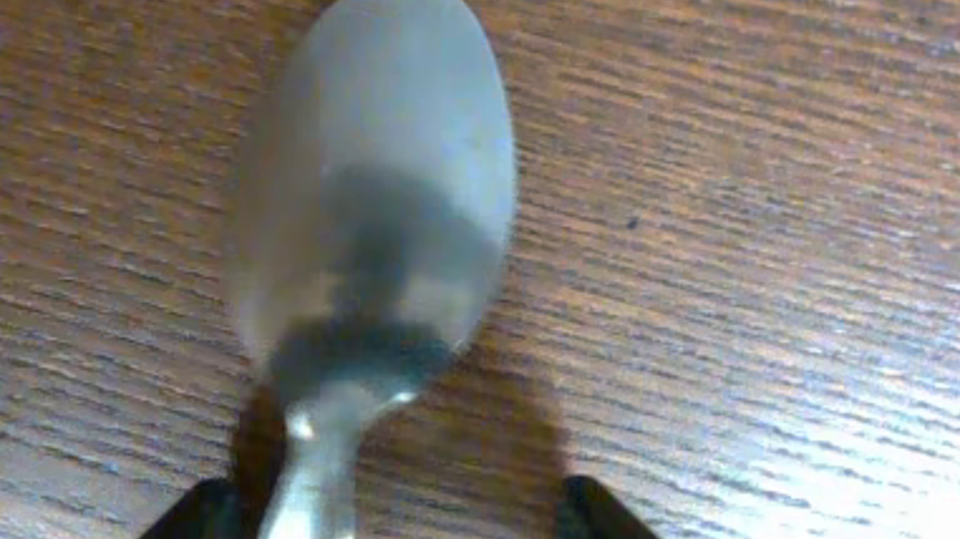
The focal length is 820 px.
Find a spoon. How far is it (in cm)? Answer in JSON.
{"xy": [376, 192], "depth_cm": 8.6}
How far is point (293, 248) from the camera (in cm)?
8.8
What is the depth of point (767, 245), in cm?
9.1
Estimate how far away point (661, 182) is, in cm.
9.0
